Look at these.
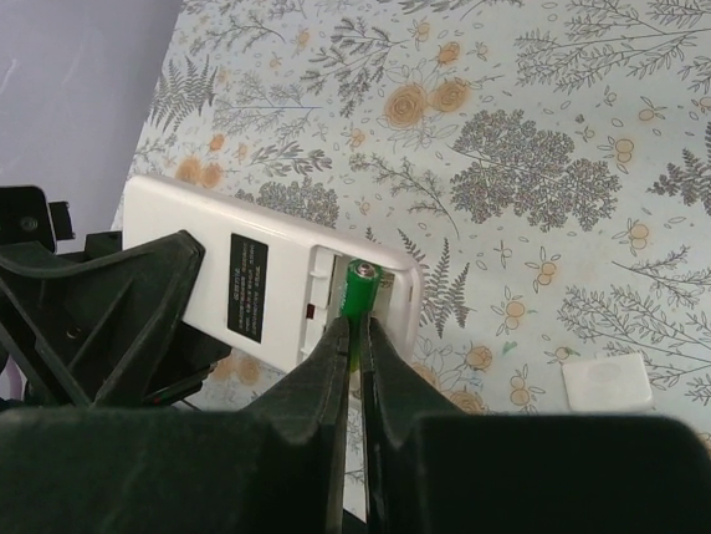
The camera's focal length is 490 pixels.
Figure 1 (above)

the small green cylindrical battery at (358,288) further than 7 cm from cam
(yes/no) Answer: Yes
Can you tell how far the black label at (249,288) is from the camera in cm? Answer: 17.0 cm
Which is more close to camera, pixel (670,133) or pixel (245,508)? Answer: Pixel (245,508)
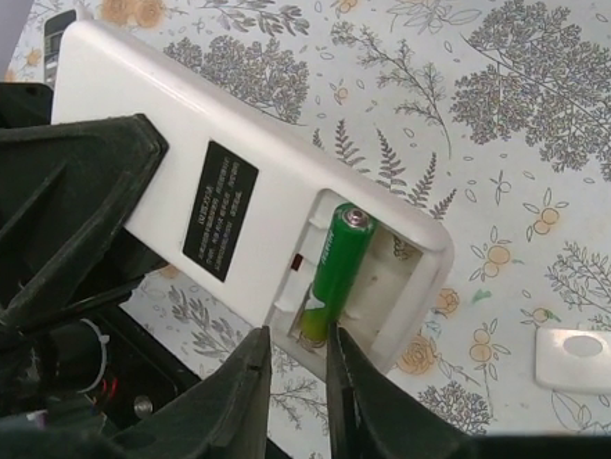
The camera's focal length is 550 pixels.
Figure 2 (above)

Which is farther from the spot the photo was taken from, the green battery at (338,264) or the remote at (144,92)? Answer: The remote
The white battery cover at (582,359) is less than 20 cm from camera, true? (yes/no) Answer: No
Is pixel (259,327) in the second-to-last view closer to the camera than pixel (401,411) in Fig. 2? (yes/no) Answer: No
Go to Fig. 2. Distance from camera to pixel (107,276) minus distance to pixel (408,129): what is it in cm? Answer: -16.5 cm
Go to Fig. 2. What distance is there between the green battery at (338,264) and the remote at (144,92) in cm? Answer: 7.2 cm
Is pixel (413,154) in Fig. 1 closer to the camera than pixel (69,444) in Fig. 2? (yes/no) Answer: No
